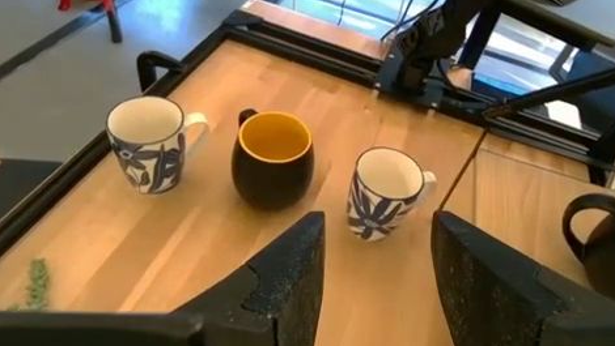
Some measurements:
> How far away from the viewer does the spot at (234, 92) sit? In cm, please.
about 73.2 cm
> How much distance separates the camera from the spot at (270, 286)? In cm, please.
about 6.7 cm
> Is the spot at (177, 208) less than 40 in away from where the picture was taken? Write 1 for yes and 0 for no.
1
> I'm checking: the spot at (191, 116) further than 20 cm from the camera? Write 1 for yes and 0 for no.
1
